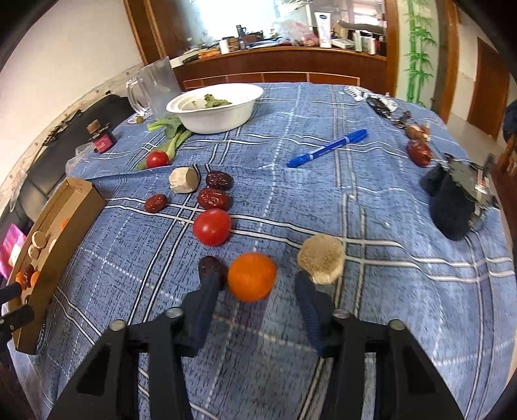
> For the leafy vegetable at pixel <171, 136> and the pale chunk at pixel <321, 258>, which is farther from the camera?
leafy vegetable
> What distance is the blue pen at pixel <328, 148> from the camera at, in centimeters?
21.0
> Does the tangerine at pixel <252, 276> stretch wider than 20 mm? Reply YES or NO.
YES
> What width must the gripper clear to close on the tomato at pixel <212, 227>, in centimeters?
3.1
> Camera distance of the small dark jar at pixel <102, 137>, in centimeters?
34.9
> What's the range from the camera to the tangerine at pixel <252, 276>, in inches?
4.5
